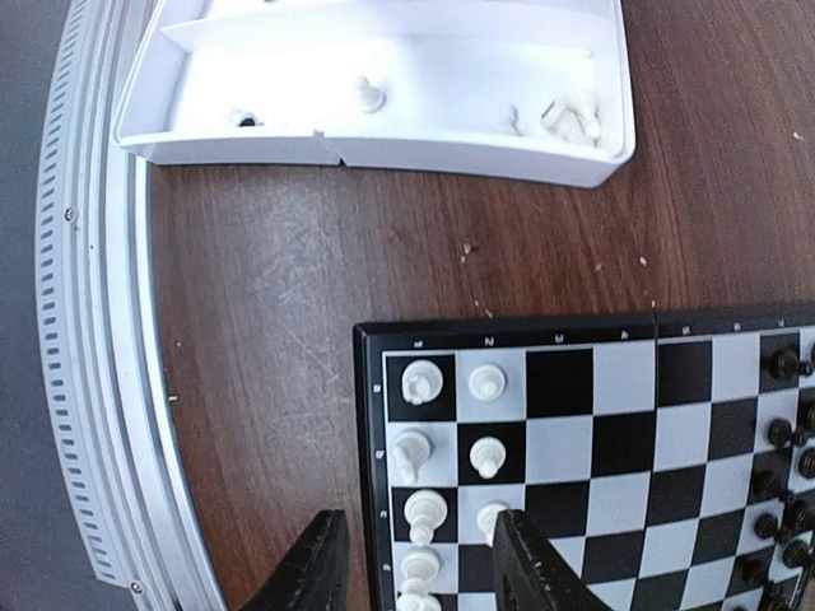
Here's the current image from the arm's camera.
What's the z-distance of the white pawn at x=488, y=452 from the camera? I need it in cm. Use a full sentence.
Measured from the camera, the white pawn at x=488, y=452 is 18.2 centimetres away.
Please report the distance between the lens and the board at x=629, y=420. I need it in cm. Use a full sentence.
Measured from the camera, the board at x=629, y=420 is 17.9 centimetres away.
